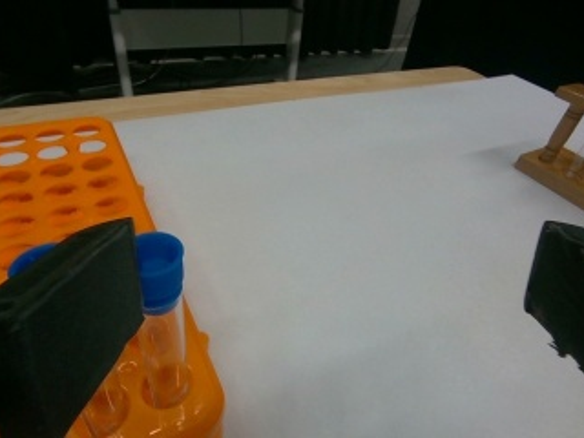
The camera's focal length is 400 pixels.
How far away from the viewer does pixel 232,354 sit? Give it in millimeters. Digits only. 210
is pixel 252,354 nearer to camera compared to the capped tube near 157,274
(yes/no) No
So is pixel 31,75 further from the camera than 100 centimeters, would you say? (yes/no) Yes
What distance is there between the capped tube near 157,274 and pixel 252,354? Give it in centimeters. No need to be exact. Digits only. 13
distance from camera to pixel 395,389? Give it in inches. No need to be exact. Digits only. 8
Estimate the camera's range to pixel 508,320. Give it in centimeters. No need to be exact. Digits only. 25
